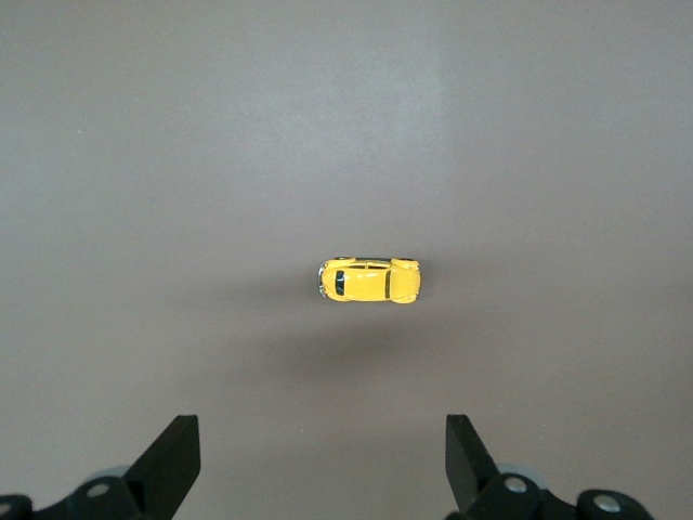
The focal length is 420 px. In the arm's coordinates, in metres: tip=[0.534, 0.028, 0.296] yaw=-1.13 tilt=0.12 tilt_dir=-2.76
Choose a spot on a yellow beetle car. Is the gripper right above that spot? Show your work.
Yellow beetle car: at (348, 278)
Spot straight below the gripper: (341, 269)
Offset right in the image ~ 0.006 m
Offset up in the image ~ -0.010 m
Image right, in the arm's axes = (cos(yaw), sin(yaw)) = (cos(-1.13), sin(-1.13)) = (0.427, -0.904)
Image up, in the arm's axes = (-sin(yaw), cos(yaw)) = (0.904, 0.427)
Move = offset right * image right + offset up * image up = 0.006 * (0.427, -0.904) + (-0.010) * (0.904, 0.427) = (-0.006, -0.010) m
New position = tip + move = (0.534, 0.028) + (-0.006, -0.010) = (0.528, 0.018) m
Distance to move = sqrt((-0.006)**2 + (-0.010)**2) = 0.012 m
Lined up (within 0.02 m)? 0.012 < 0.02, so yes
